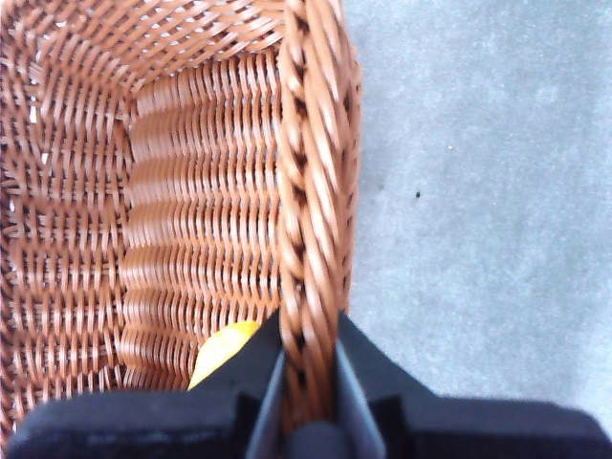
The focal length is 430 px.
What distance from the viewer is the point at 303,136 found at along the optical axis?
0.341ft

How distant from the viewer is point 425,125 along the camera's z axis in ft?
0.86

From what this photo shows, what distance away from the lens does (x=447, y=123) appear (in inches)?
10.03

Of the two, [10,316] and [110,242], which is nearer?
[10,316]

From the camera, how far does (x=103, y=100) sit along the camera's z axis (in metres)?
0.25

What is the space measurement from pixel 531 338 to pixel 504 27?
17.4 cm

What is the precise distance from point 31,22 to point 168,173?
9.9cm

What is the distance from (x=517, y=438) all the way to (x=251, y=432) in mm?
38

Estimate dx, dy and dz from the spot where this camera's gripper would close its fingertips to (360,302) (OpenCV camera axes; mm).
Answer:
(29, 20, 129)

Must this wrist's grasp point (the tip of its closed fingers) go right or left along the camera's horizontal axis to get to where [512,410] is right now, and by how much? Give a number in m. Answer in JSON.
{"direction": "right", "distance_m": 0.026}

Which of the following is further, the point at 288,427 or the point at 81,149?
the point at 81,149

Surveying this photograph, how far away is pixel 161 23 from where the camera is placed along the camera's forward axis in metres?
0.21

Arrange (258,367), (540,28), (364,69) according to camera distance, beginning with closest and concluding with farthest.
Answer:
(258,367) < (540,28) < (364,69)

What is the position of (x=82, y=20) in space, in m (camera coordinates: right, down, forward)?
(-0.114, -0.103, 0.214)

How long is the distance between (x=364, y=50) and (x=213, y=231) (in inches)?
6.54

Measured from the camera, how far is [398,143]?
0.879 ft

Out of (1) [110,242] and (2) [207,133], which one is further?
(1) [110,242]

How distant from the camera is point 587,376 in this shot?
0.20m

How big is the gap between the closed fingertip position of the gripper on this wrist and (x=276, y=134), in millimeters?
94

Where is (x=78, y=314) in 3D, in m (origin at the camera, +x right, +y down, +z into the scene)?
(-0.132, 0.048, 0.244)

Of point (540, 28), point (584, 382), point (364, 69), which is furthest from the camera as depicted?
point (364, 69)

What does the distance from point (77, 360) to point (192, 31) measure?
0.610ft

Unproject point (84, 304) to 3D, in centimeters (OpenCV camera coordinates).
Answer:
(-13.0, 4.3, 24.6)

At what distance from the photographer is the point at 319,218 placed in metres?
0.10

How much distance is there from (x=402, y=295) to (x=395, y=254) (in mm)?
24

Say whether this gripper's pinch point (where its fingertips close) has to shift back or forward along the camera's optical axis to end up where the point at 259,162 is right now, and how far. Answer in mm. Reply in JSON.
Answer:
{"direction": "forward", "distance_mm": 68}

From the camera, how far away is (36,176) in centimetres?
23.2
